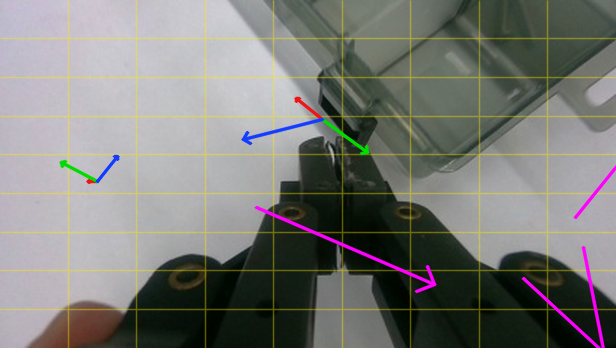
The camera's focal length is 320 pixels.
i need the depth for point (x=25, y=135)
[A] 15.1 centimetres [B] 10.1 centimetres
A
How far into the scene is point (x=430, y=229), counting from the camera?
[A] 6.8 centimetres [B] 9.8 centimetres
A
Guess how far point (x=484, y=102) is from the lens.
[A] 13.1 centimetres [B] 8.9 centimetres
A
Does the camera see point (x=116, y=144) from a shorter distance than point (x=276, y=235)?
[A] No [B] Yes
A
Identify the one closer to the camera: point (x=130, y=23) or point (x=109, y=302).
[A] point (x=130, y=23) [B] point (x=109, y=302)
B
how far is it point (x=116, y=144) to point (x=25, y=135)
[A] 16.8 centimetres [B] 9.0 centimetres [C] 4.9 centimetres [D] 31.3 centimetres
C
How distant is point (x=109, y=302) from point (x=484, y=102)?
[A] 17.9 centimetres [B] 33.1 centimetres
A
